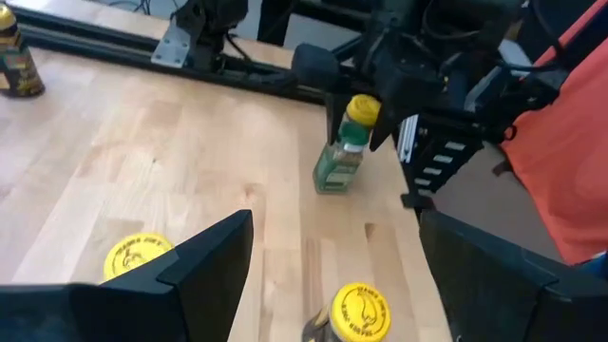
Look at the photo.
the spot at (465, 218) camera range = 1702 millimeters.
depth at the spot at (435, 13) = 289 millimeters.
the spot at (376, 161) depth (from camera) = 532 millimeters.
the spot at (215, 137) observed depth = 465 millimeters.
